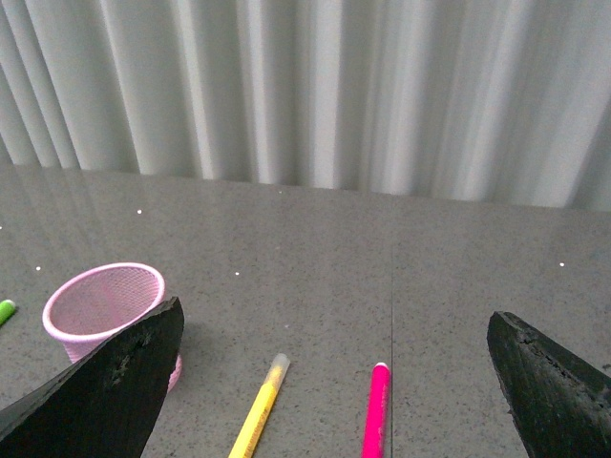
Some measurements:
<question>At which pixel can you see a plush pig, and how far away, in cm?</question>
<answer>I'd need a view that shows the plush pig, and this one doesn't.</answer>
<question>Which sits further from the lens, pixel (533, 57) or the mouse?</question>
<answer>I don't see any mouse in this image.</answer>
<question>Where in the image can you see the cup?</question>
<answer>(99, 301)</answer>
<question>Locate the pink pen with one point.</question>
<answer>(378, 410)</answer>
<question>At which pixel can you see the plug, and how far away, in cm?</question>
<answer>I can't find the plug in this picture.</answer>
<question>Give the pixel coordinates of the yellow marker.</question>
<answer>(257, 410)</answer>
